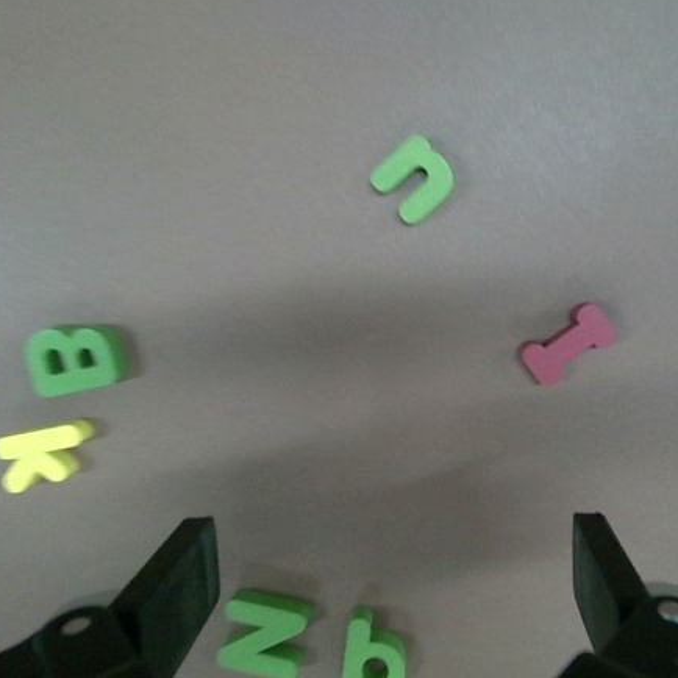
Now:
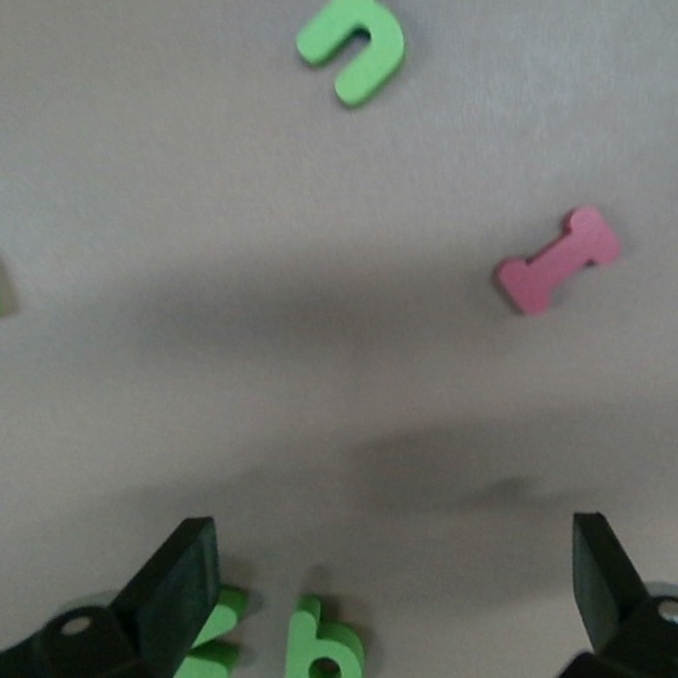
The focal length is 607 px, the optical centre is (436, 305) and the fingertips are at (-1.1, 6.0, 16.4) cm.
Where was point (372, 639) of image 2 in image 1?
[413, 644]
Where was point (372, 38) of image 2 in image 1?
[428, 175]
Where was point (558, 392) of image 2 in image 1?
[566, 445]
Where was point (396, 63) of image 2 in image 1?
[446, 193]
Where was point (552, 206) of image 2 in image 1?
[564, 303]
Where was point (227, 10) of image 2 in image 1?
[317, 149]
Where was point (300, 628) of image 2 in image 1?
[357, 633]
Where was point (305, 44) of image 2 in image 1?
[377, 177]
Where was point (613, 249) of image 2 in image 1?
[611, 336]
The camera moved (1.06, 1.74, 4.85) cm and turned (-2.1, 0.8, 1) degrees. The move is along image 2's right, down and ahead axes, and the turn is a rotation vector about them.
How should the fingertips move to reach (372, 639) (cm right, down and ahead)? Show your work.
Match in image 1: (413, 644)
Lens distortion: small
Corrected for the turn = (413, 644) rotated by (2.1, -0.8, -1) degrees = (411, 616)
Shift in x = 411 - 372 = 39 px
Pixels from centre = 411 - 436 = -25 px
Depth = (focal length * move right - pixels from centre * move ahead) / shift = (607 * 1.06 - (-25) * 4.85) / 39 = (643.42 - (-121.25)) / 39 = 764.67 / 39 = 19.6 cm
Right of the camera = (x - centre x) * depth / focal length = (372 - 436) * 19.6 / 607 = -2.1 cm
Down from the camera = (y - centre y) * depth / focal length = (639 - 305) * 19.6 / 607 = 10.8 cm
Offset = (right, down, depth) - fingertips = (-2.1, 10.8, 19.6) - (-1.1, 6.0, 16.4) = (-1.0, 4.8, 3.2) cm
Between the fingers? no
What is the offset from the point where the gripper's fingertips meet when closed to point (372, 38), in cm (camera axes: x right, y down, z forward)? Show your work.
Match in image 1: (428, 175)
Lens distortion: small
Corrected for the turn = (428, 175) rotated by (2.1, -0.8, -1) degrees = (417, 152)
Shift in y = 152 - 38 = 114 px
Pixels from centre = 152 - 305 = -153 px
Depth = (focal length * move down - pixels from centre * move ahead) / shift = (607 * 1.74 - (-153) * 4.85) / 114 = (1056.18 - (-742.05)) / 114 = 1798.23 / 114 = 15.8 cm
Right of the camera = (x - centre x) * depth / focal length = (372 - 436) * 15.8 / 607 = -1.7 cm
Down from the camera = (y - centre y) * depth / focal length = (38 - 305) * 15.8 / 607 = -6.9 cm
Offset = (right, down, depth) - fingertips = (-1.7, -6.9, 15.8) - (-1.1, 6.0, 16.4) = (-0.6, -12.9, -0.6) cm
Between the fingers? no
